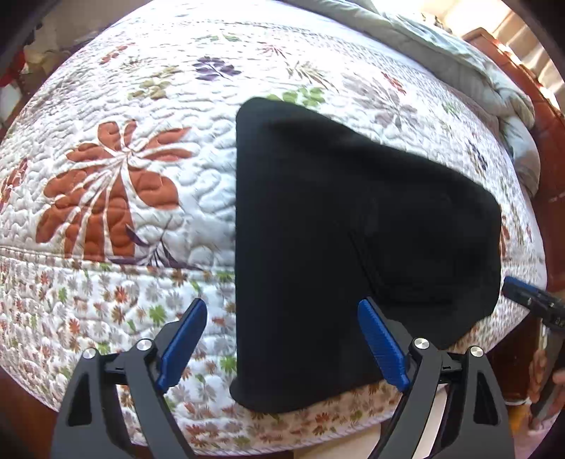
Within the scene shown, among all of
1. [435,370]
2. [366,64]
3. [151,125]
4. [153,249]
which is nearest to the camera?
[435,370]

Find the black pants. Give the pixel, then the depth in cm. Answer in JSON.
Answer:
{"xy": [354, 229], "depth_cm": 15.3}

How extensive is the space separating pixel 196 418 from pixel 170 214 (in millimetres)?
155

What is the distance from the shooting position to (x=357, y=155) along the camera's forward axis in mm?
156

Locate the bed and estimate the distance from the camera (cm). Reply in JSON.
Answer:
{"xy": [117, 219], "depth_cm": 13.6}

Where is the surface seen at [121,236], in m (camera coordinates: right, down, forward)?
(-0.125, -0.003, 0.135)

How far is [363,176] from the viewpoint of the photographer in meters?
0.16

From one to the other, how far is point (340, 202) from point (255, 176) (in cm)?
6.4

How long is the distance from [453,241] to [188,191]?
240mm

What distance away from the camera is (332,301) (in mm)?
139

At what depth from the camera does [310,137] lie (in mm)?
150

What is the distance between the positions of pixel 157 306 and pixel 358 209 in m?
0.17

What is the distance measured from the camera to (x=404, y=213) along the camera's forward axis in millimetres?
157

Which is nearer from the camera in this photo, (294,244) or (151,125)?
(294,244)

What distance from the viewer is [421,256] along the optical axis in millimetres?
158

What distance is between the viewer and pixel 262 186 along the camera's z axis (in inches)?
5.53

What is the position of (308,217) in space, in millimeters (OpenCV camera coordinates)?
(18, -15, 143)

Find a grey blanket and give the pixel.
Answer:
[440,46]

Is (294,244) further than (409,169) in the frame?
No

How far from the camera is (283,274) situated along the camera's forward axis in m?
0.13
